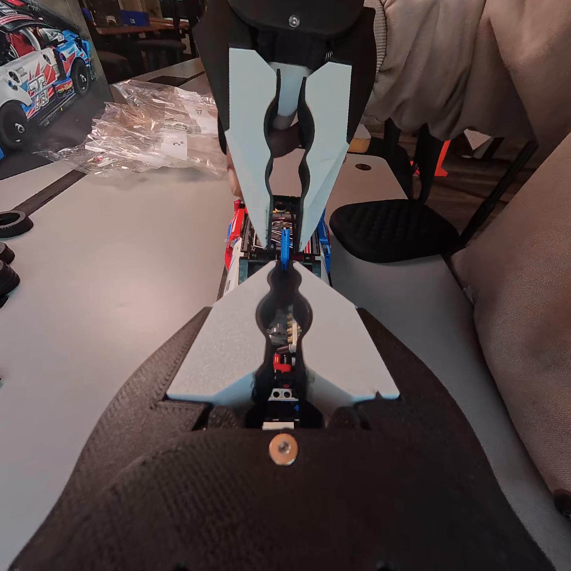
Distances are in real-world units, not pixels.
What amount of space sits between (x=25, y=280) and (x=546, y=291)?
480 millimetres

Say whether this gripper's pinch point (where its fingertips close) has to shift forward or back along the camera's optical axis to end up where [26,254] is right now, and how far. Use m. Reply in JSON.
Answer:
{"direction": "forward", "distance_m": 0.130}

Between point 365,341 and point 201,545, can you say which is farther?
point 365,341

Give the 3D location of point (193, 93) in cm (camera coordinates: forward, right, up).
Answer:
(49.4, -18.9, 39.6)

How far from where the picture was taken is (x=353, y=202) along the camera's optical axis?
0.424 metres

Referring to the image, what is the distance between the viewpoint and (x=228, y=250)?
10.05 inches

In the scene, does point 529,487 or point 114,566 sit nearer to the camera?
point 114,566

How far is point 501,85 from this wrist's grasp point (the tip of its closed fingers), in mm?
308

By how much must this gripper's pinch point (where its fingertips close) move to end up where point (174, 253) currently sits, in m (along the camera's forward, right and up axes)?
(0.151, -0.141, 0.027)

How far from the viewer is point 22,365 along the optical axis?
7.82 inches

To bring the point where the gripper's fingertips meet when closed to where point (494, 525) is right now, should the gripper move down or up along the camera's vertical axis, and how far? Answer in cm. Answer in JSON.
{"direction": "down", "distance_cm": 5.8}

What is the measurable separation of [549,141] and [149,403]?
0.392 meters

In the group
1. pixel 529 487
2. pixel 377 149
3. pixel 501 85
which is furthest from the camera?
pixel 377 149

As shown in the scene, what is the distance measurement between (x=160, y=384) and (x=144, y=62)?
3.562 meters

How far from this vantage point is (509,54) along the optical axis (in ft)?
0.717

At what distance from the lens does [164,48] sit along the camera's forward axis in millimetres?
1060

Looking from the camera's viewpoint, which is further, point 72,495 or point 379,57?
point 379,57

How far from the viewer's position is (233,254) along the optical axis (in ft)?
0.774

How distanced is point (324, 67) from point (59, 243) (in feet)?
1.165

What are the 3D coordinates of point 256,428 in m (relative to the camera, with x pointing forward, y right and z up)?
(0.177, -0.022, -0.105)

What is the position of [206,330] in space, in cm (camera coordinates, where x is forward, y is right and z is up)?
(8.5, -2.8, -1.6)

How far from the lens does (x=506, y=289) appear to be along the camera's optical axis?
0.214m

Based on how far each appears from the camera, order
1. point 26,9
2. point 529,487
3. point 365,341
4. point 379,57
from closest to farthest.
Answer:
point 365,341, point 529,487, point 379,57, point 26,9

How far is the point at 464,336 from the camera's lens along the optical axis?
252mm

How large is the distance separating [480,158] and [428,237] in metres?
3.440

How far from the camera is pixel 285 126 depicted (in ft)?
0.568

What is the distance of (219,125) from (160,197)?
11.29 inches
